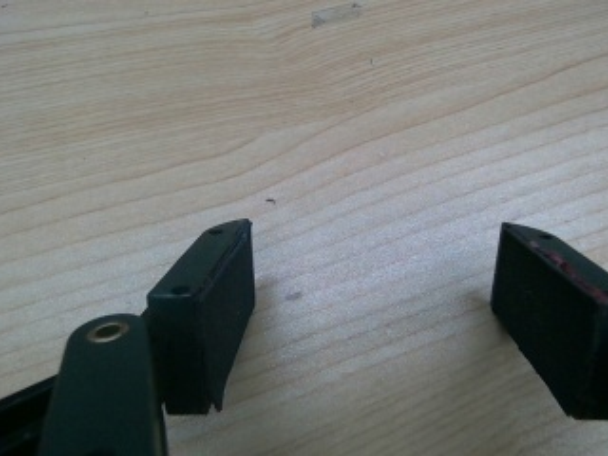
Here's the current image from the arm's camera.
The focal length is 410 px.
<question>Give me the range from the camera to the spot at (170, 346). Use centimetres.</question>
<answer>7.0 centimetres</answer>
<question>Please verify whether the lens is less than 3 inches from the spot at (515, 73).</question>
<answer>no</answer>
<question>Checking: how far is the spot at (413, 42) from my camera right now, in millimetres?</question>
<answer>159 millimetres</answer>
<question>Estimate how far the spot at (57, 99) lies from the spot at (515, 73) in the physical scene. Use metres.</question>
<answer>0.168 metres</answer>
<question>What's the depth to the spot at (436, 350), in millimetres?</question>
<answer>105 millimetres</answer>
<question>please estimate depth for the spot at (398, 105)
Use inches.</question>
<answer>5.7 inches</answer>
